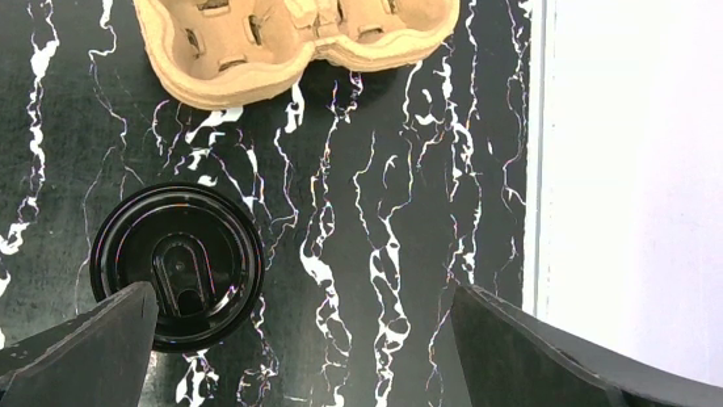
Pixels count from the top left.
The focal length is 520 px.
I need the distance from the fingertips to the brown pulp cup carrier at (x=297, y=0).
24.0 centimetres in a straight line.
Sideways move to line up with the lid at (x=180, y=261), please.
Best guess: 6.8 centimetres left.
